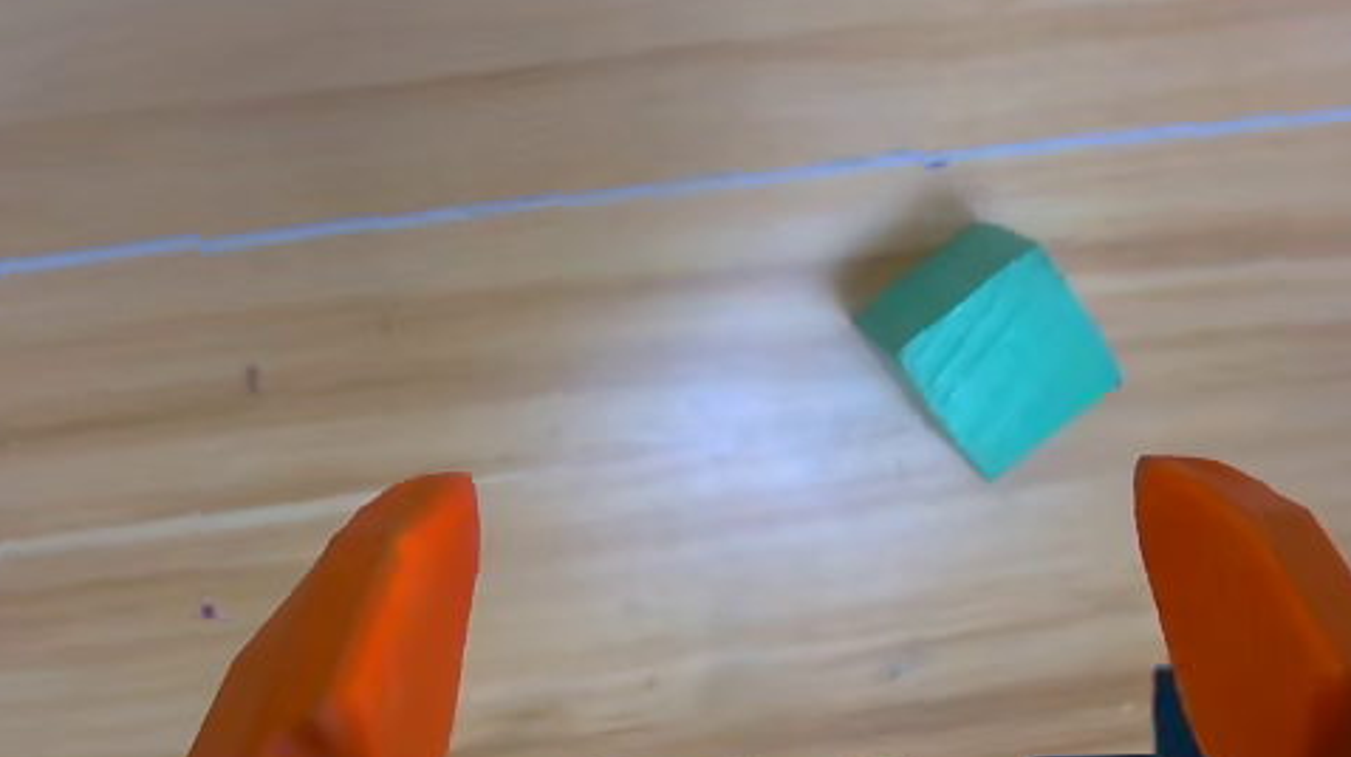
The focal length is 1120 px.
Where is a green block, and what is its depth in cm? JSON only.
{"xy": [984, 326], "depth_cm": 24.4}
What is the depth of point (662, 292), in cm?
27.3
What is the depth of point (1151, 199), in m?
0.283
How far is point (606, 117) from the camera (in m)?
0.258
